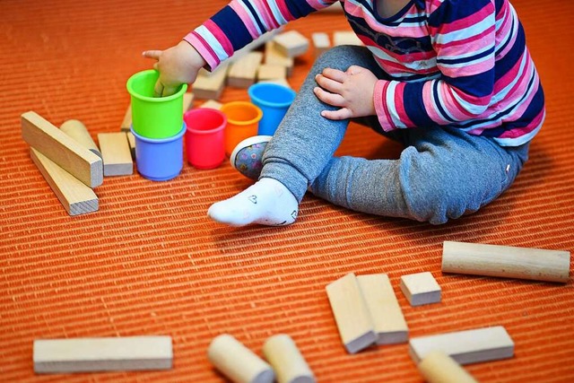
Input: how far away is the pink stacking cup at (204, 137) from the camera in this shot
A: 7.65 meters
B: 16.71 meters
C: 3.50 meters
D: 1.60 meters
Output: D
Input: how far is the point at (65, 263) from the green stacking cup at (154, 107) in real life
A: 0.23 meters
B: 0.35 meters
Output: A
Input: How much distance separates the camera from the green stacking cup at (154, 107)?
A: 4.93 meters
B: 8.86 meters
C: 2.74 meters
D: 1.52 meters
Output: D
